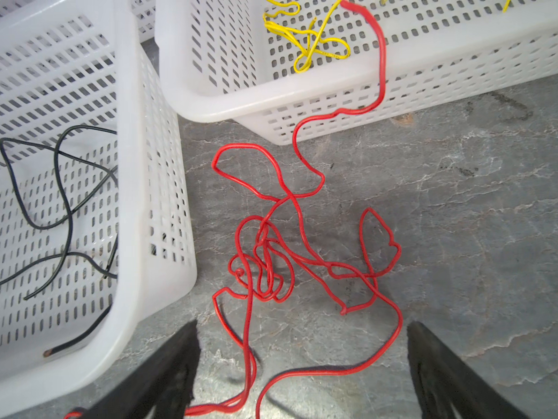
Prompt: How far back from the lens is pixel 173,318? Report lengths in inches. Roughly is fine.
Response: I'd say 9 inches.

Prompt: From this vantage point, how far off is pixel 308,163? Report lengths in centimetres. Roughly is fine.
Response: 22 centimetres.

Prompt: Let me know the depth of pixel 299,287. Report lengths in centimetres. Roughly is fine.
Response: Pixel 299,287 sits about 19 centimetres away.

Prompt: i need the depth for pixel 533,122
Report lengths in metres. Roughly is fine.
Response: I'd say 0.17 metres.

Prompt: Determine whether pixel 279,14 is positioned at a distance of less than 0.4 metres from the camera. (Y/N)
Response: Y

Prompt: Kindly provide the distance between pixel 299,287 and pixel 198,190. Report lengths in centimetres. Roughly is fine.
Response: The distance is about 13 centimetres.

